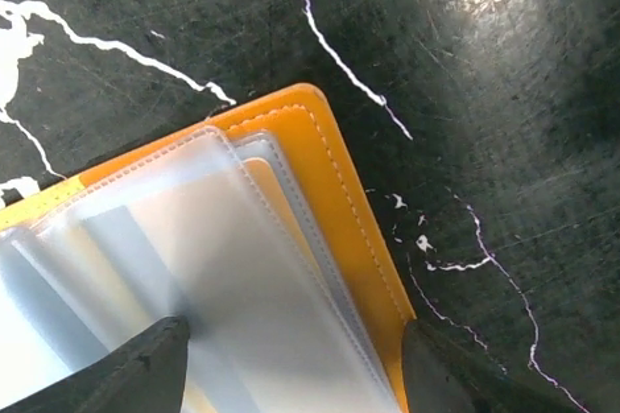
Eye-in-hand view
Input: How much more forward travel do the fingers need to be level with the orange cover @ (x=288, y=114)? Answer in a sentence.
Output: Along the gripper's pointing direction, the orange cover @ (x=288, y=114) lies ahead of the fingertips by 1.5 cm.
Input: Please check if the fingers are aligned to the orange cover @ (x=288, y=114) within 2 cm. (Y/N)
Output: N
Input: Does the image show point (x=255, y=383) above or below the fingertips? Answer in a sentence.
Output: In the image, point (x=255, y=383) is below the fingertips.
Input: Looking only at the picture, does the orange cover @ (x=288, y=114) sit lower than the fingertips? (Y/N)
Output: N.
